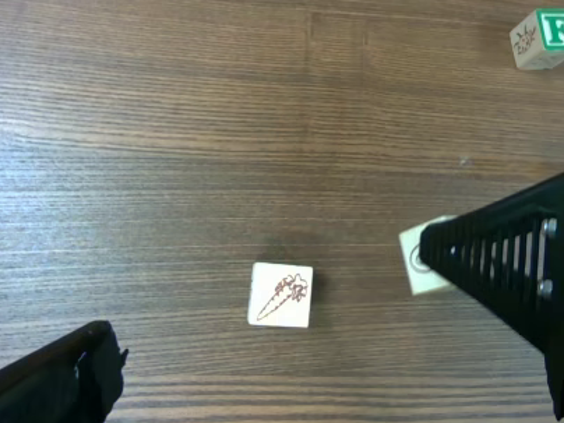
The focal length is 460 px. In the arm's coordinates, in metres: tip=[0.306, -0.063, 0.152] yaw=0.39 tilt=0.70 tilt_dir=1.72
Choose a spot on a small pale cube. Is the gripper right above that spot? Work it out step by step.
Small pale cube: pixel (279, 281)
Where the gripper would land: (284, 310)
Offset right in the picture ≈ -0.003 m
Offset up in the picture ≈ 0.014 m
Picture right, in the arm's axes = (cos(yaw), sin(yaw)) = (cos(0.39), sin(0.39)) = (0.925, 0.380)
Picture up, in the arm's axes = (-sin(yaw), cos(yaw)) = (-0.380, 0.925)
Move = offset right × picture right + offset up × picture up = -0.003 × (0.925, 0.380) + 0.014 × (-0.380, 0.925) = (-0.008, 0.012) m
Target = tip + move = (0.306, -0.063) + (-0.008, 0.012) = (0.298, -0.051) m
Distance to move = √((-0.008)² + 0.012²) = 0.014 m
Lined up (within 0.02 m)? 0.014 < 0.02, so yes
